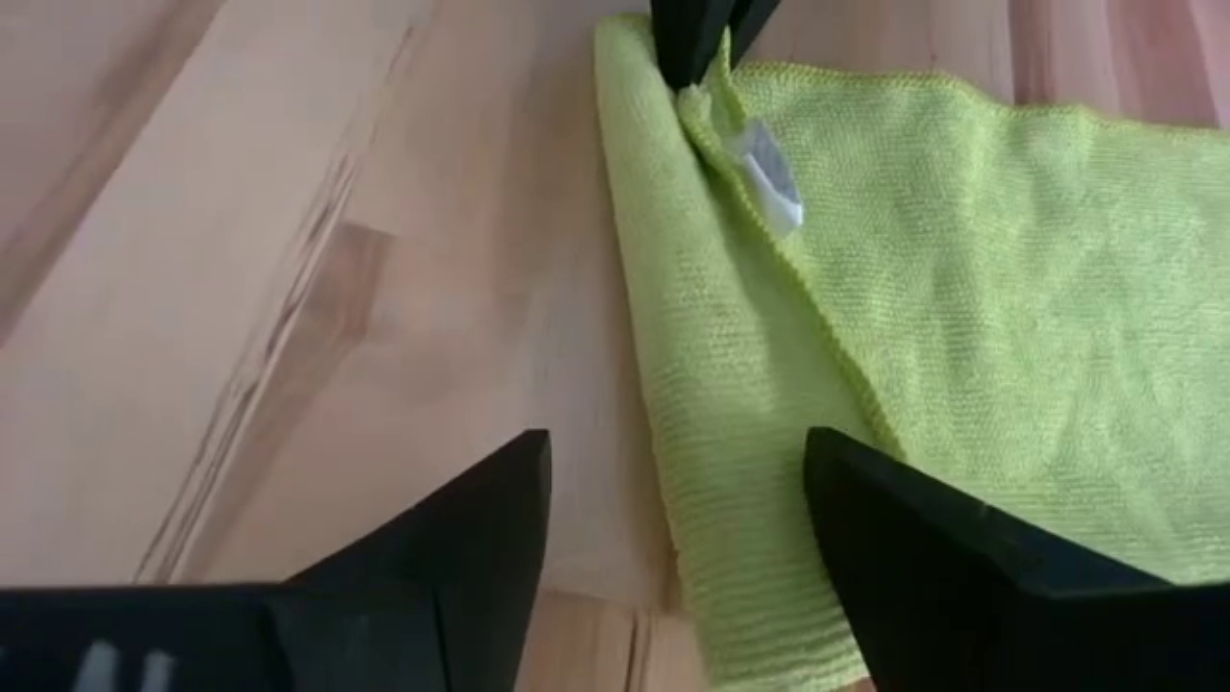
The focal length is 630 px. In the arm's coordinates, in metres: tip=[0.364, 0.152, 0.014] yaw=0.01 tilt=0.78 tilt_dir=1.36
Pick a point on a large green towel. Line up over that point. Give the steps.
Large green towel: pixel (981, 320)
Where the gripper would land: (672, 458)
Offset right in the image ≈ 0.083 m
Offset up in the image ≈ 0.041 m
Image right, in the arm's axes = (cos(yaw), sin(yaw)) = (cos(0.01), sin(0.01)) = (1.000, 0.010)
Image up, in the arm's axes = (-sin(yaw), cos(yaw)) = (-0.010, 1.000)
Move = offset right × image right + offset up × image up = 0.083 × (1.000, 0.010) + 0.041 × (-0.010, 1.000) = (0.083, 0.042) m
New position = tip + move = (0.364, 0.152) + (0.083, 0.042) = (0.447, 0.194) m
Distance to move = √(0.083² + 0.042²) = 0.093 m
Lined up already (within 0.02 m)? 0.093 ≥ 0.02, so no
